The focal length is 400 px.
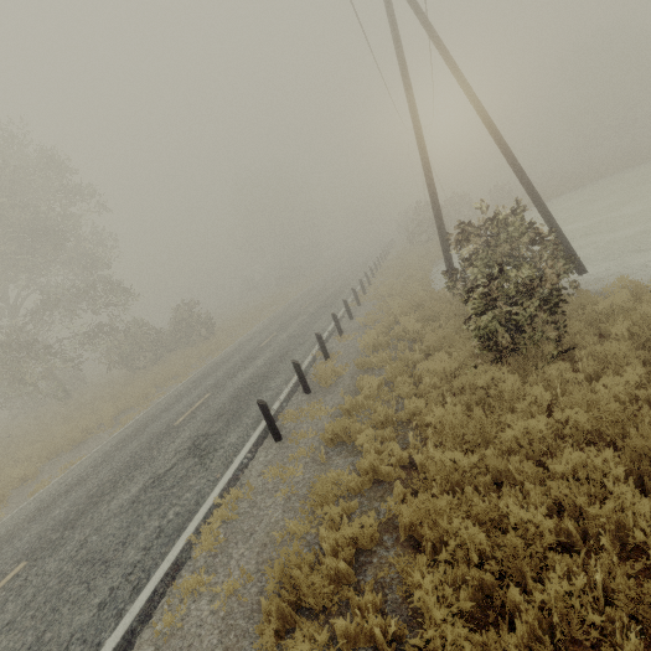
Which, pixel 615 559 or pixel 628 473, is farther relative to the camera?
pixel 628 473

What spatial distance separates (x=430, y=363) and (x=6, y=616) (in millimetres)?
8682

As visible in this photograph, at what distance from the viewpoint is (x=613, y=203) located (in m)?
23.7

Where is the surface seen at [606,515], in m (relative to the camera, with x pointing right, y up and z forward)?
(2.83, -1.93, 4.02)

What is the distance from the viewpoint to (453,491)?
5495mm

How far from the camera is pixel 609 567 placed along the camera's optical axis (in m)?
3.84

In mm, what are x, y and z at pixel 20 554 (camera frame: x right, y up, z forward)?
(-6127, -4605, 7412)

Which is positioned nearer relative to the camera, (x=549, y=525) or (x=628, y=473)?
(x=549, y=525)

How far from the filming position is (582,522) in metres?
4.19

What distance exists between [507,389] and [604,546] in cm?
300

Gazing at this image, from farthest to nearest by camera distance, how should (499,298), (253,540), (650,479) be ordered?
1. (499,298)
2. (253,540)
3. (650,479)

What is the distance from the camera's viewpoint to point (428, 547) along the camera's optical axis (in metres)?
4.51

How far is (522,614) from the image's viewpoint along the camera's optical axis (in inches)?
130

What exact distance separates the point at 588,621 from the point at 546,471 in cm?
203

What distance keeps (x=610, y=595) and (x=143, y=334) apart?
28394 mm

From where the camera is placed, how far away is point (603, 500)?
4.65m

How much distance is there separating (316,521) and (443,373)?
4471 millimetres

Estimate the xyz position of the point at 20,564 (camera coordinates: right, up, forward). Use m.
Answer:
(-5.81, -4.56, 7.02)

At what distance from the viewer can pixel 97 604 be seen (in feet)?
17.4

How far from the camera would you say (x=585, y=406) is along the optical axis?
585cm

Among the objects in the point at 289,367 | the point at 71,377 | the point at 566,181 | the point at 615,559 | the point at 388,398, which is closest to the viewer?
the point at 615,559

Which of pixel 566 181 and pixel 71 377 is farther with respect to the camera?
pixel 566 181
